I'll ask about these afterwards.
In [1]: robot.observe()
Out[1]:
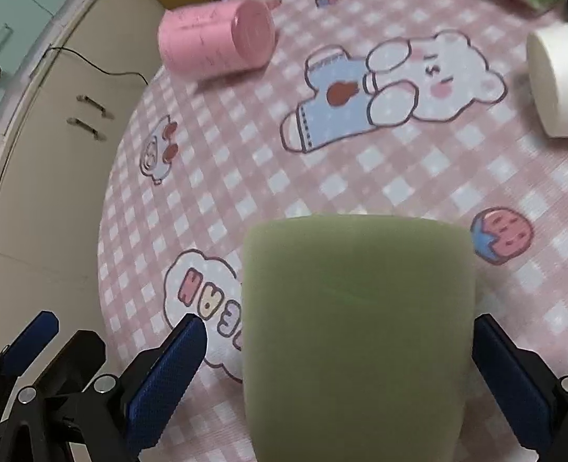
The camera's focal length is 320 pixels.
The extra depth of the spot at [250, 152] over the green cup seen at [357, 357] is 121 mm.
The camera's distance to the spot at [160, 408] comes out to 80 mm.
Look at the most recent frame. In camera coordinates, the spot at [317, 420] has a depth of 81 mm.
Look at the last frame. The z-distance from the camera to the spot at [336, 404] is 80 mm.
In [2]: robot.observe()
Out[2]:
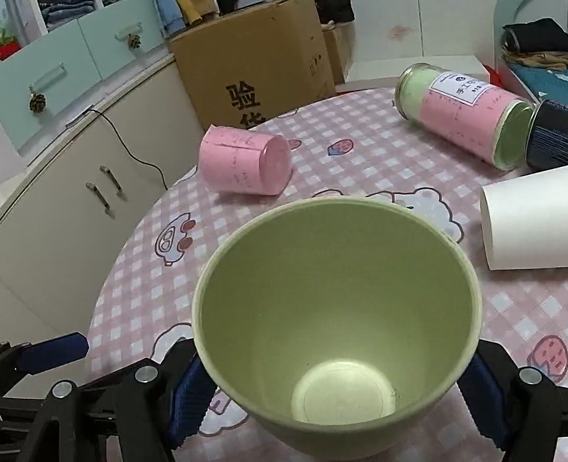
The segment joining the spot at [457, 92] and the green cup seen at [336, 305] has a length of 216 mm.
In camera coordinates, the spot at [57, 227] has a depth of 656 mm.
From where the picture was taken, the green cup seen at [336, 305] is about 138 mm away.
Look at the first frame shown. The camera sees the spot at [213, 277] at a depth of 188 mm.
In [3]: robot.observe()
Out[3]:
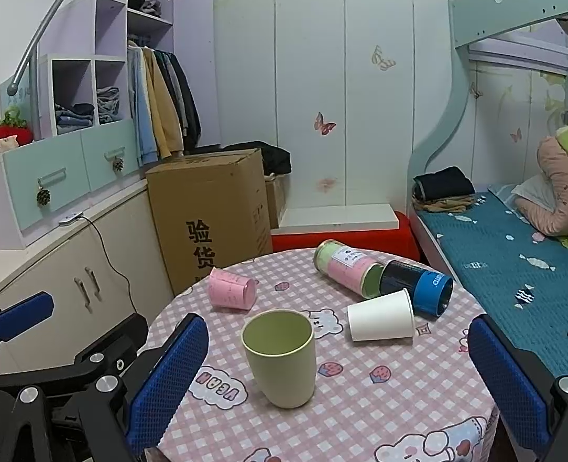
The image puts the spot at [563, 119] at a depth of 1455 mm.
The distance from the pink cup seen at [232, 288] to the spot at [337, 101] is 1489 mm.
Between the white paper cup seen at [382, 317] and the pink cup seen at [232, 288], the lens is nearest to the white paper cup.
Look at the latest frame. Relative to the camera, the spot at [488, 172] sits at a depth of 1707 mm.
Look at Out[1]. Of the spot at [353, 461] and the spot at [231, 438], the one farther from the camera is the spot at [231, 438].
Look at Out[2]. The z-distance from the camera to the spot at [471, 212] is 215 mm.
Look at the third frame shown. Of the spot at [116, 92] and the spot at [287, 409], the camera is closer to the spot at [287, 409].
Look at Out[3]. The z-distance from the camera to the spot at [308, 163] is 1873 mm.
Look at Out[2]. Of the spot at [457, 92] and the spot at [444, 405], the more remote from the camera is the spot at [457, 92].
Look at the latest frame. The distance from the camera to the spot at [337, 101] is 1712 mm.
